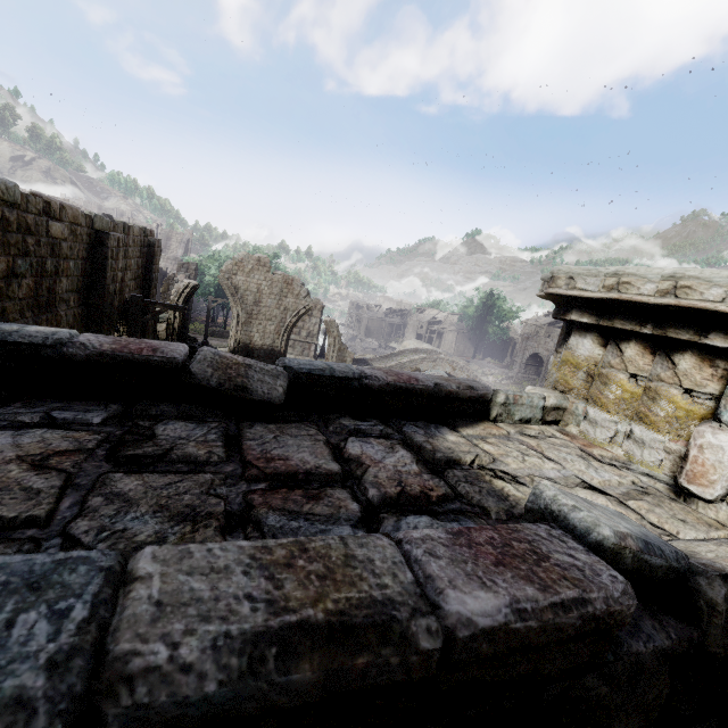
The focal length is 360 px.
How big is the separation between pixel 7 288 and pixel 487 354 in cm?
7437

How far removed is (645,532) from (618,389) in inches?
73.3

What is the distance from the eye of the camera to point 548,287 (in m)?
3.27

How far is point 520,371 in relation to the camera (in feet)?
159

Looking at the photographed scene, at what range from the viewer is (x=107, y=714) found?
1.55 feet

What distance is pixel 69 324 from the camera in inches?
368

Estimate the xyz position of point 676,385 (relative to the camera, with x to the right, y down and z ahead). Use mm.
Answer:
(2141, 144, 2496)

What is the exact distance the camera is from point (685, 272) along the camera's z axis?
2.24 meters

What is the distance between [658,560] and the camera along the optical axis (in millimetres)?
1156

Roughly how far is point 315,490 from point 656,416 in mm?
2511

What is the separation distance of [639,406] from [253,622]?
3.06 meters

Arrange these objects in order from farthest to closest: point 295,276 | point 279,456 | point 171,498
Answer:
point 295,276 → point 279,456 → point 171,498

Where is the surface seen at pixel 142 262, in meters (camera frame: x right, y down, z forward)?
(-9.06, -4.17, 14.91)

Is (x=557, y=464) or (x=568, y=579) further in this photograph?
(x=557, y=464)

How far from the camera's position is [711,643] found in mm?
1168

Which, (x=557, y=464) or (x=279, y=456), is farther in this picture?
(x=557, y=464)

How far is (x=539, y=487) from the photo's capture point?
1260 mm

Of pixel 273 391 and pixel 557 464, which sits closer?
pixel 273 391

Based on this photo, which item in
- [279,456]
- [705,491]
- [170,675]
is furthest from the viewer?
[705,491]

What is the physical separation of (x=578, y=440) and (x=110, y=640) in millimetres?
3196

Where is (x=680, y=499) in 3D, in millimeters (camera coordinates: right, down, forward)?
(1892, 812, 2174)

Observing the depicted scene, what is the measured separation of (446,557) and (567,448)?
226 cm

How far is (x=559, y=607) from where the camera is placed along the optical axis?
79 cm
